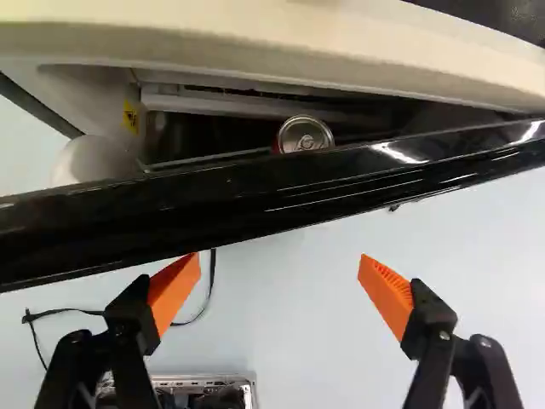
**Question:** Which of pixel <363, 231> and pixel <303, 29> is at the front, depth-wise?
**Answer:** pixel <303, 29>

**Question:** What distance is pixel <220, 374> from the camera at?
**Answer:** 771 mm

**Question:** In three-dimensional space, how far apart are pixel <363, 231> and pixel <326, 181>?
**Answer:** 958 mm

